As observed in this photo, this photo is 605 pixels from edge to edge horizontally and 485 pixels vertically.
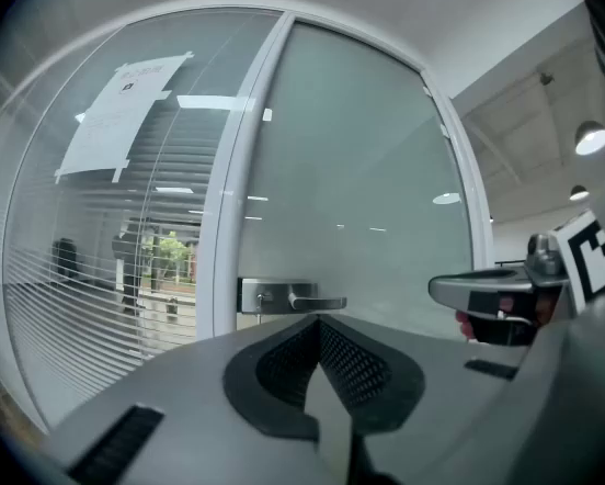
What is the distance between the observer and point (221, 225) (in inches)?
11.01

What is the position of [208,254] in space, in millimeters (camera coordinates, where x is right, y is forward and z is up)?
(-163, 270, -21)

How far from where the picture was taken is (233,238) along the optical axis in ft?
0.941

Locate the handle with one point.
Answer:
[293,300]

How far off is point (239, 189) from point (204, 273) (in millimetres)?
164

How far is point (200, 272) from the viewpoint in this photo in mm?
263

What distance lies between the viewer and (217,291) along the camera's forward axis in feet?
0.885

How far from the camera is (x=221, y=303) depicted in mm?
270

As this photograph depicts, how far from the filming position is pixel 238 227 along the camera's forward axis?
295 millimetres

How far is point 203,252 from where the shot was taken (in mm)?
267

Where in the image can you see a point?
(316, 324)

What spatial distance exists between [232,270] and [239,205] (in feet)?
0.388

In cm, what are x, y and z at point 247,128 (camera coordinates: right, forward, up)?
(-12.3, 30.2, 24.1)

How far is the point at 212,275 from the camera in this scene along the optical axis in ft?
0.882
